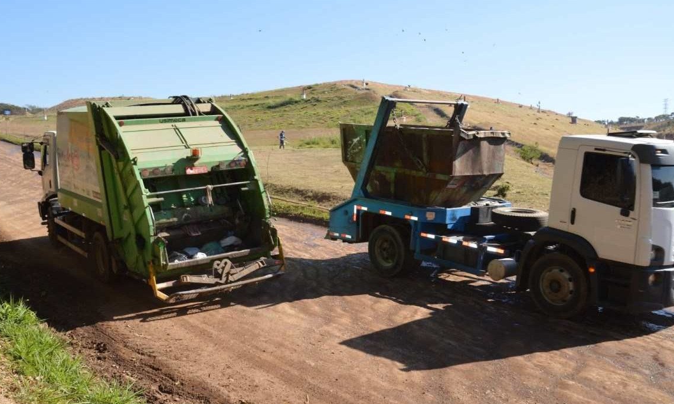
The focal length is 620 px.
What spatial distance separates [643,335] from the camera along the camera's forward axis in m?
8.43

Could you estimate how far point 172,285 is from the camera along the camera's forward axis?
9.30 meters

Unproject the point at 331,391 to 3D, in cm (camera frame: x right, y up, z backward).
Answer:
(-6, -208, -682)

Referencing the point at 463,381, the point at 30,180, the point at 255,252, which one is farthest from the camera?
the point at 30,180

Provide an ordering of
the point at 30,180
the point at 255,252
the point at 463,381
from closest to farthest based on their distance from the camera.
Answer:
the point at 463,381 → the point at 255,252 → the point at 30,180

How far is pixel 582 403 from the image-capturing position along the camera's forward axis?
21.5 feet

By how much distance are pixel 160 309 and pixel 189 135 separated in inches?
113

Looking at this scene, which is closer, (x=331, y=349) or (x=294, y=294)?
(x=331, y=349)

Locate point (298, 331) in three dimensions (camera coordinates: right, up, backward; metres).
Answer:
(-0.54, -1.81, -8.69)

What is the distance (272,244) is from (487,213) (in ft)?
12.5

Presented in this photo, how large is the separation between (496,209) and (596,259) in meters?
2.64

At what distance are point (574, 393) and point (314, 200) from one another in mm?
13171

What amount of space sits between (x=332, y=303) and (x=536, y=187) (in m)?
11.5

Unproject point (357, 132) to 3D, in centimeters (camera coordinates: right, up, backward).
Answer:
(39, 135, -1201)

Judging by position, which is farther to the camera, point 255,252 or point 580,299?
point 255,252

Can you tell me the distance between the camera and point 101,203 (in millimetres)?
9989

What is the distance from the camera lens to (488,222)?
430 inches

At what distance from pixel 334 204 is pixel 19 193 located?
10781 mm

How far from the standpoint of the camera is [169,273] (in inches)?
375

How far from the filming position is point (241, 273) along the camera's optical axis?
9687 mm

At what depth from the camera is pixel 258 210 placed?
34.3 ft

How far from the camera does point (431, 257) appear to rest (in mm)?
10783

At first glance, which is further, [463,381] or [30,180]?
[30,180]
